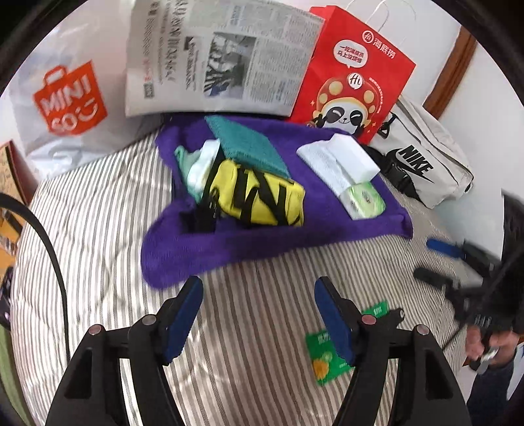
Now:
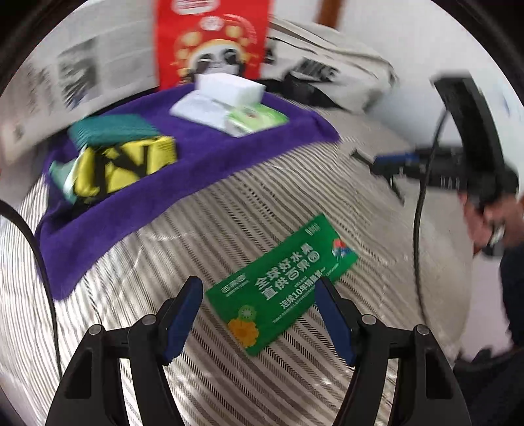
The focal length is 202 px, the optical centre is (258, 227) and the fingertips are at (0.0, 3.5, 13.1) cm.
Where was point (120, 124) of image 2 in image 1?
[259, 147]
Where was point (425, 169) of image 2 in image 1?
[468, 306]
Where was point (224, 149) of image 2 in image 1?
[344, 226]
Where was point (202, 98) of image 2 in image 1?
[328, 154]
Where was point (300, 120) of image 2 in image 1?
[395, 216]
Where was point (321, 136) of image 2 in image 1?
[401, 232]
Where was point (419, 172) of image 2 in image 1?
[462, 306]
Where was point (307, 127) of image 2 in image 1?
[397, 222]
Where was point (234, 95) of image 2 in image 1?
[359, 172]
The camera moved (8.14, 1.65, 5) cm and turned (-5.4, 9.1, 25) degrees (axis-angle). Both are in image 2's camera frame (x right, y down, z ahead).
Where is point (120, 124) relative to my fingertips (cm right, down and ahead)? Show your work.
Match in image 1: (259, 147)
Lens distortion: too large to triangulate
Depth ≈ 17.1 cm
Right of the camera ≈ -16.2 cm
Down from the camera ≈ -12.0 cm
Offset = (right, down, depth) − fingertips = (-16.2, -12.0, 17.1) − (0.0, 3.5, 13.1) = (-16.2, -15.5, 4.0) cm
If I closed now, would that point be between the fingertips? no
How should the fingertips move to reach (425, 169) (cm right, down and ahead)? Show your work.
Match in image 1: (468, 306)
Lens distortion: too large to triangulate
Depth ≈ 13.1 cm
Right of the camera ≈ 15.3 cm
Down from the camera ≈ -5.3 cm
Offset = (right, down, depth) − fingertips = (15.3, -5.3, 13.1) − (0.0, 3.5, 13.1) = (15.3, -8.8, 0.0) cm
If I closed now, would that point be between the fingertips? no
